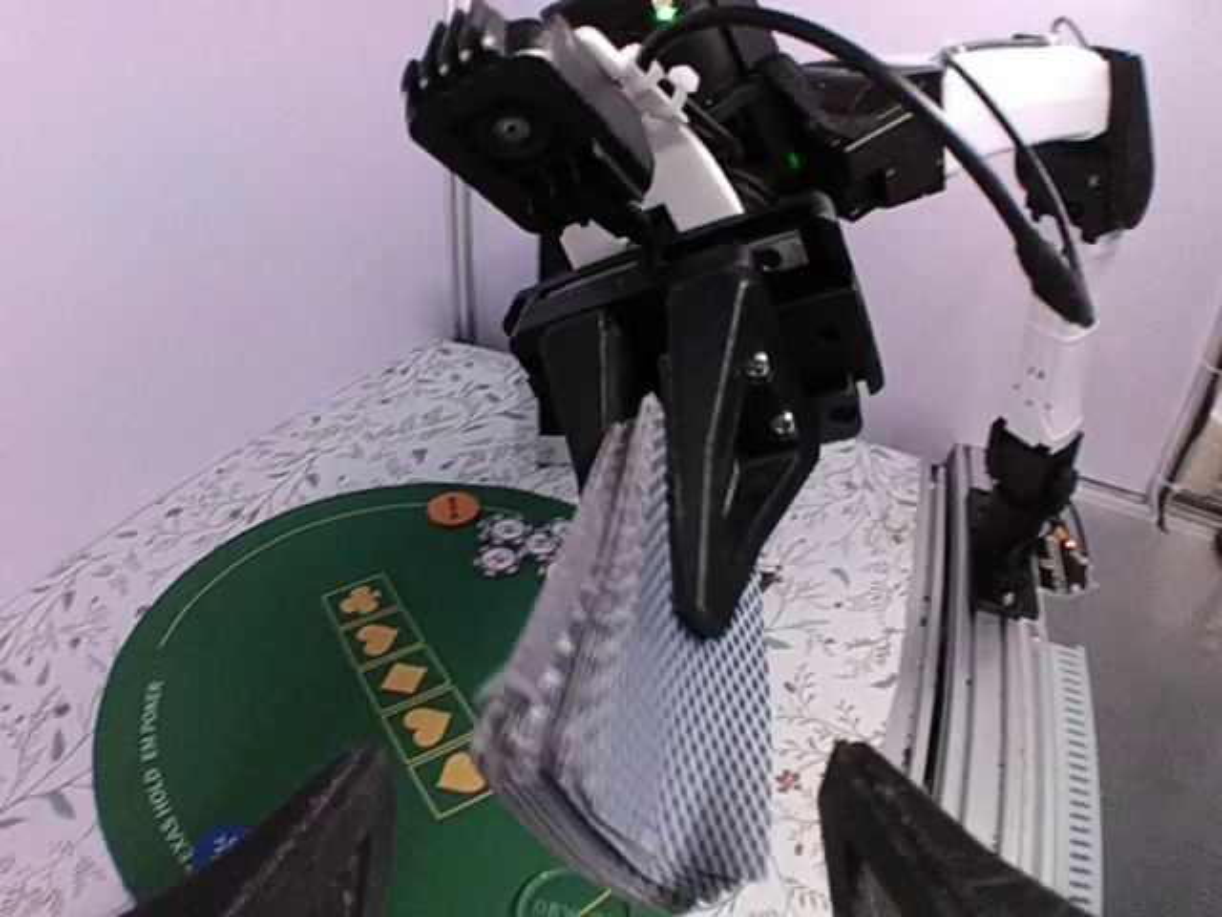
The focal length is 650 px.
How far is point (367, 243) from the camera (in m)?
0.77
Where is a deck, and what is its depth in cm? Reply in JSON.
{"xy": [640, 765], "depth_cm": 9.6}
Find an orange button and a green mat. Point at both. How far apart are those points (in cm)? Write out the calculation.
Orange button: pixel (451, 511), depth ≈ 58.7 cm
Green mat: pixel (230, 669), depth ≈ 40.7 cm
Offset across the image ≈ 17.1 cm
Depth offset = 58.7 - 40.7 = 18.0 cm
Straight-line distance = √(offset across the image² + depth offset²) = √(17.1² + 18.0²) = 24.8 cm
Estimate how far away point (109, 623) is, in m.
0.43
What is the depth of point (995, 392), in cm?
69.1
